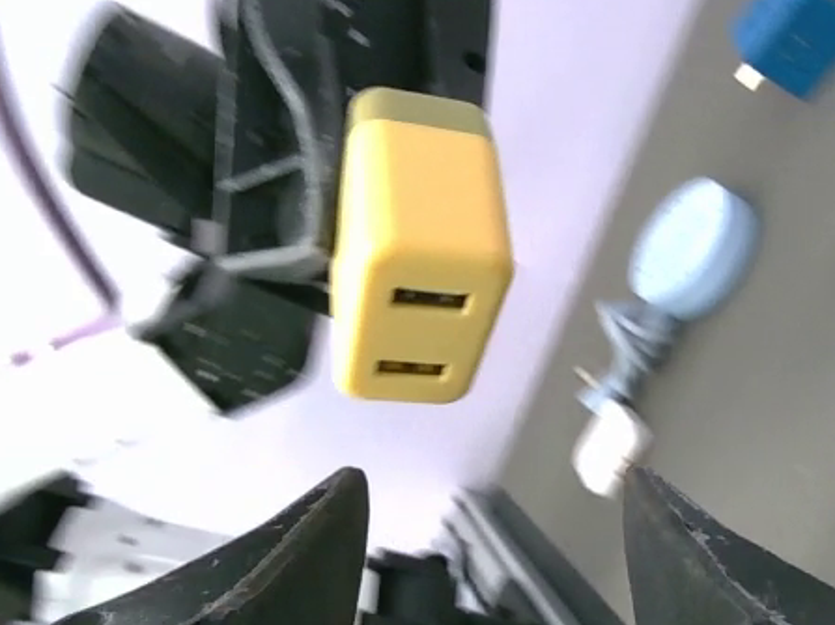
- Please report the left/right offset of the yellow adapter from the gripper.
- 1 centimetre left
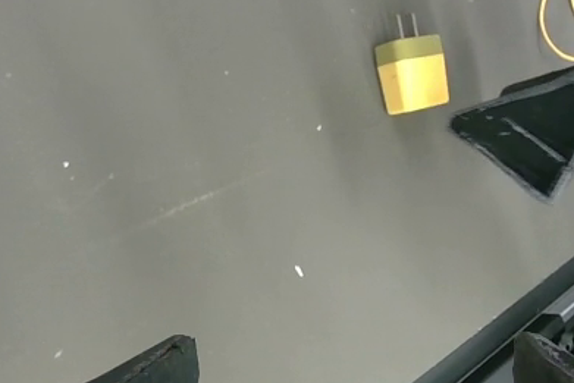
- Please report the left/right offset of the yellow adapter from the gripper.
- 4 centimetres right
